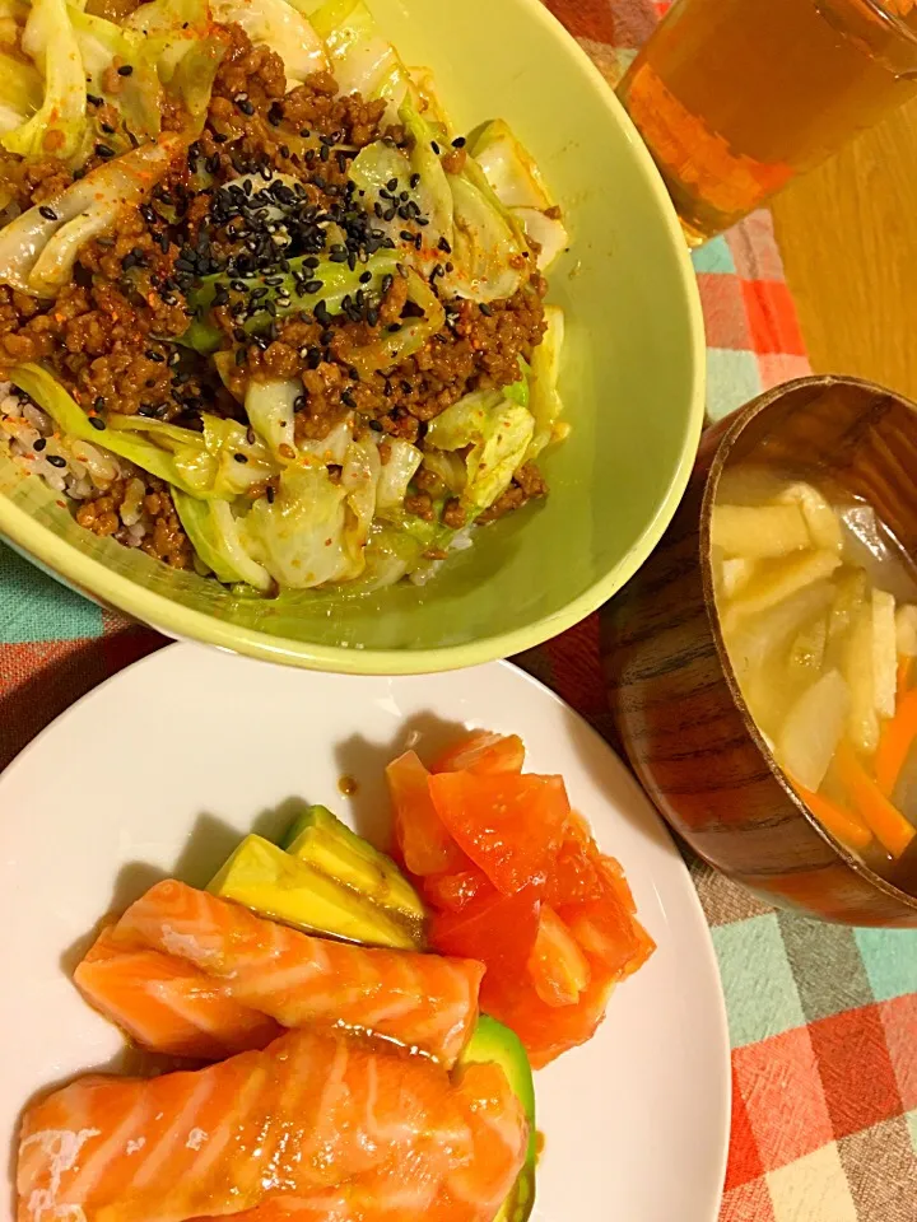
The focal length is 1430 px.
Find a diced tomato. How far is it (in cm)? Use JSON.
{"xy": [504, 822], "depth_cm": 36.7}
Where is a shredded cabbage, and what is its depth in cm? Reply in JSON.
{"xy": [287, 294], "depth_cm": 31.6}
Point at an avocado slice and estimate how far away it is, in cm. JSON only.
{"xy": [307, 896], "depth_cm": 34.6}
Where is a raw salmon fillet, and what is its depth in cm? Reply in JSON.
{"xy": [310, 970], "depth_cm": 33.8}
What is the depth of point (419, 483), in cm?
34.8
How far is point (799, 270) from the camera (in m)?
0.517
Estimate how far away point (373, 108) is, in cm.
34.8
